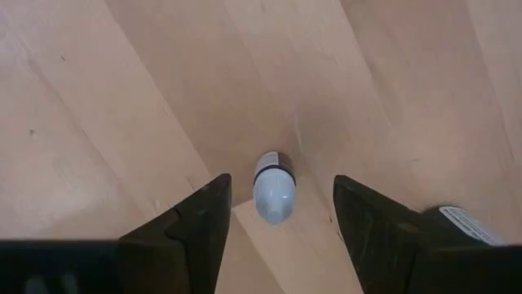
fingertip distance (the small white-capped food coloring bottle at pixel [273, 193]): 5 millimeters
